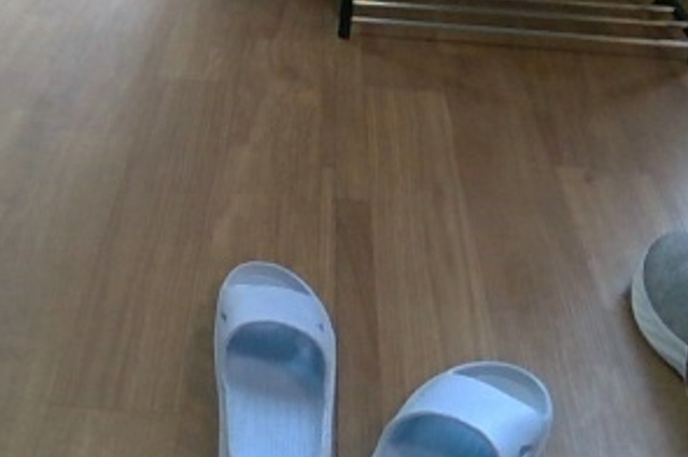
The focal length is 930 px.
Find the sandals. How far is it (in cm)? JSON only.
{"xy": [271, 381], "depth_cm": 70.0}
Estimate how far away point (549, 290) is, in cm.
83.7
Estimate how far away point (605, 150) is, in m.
1.01
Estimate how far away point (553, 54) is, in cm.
120.0
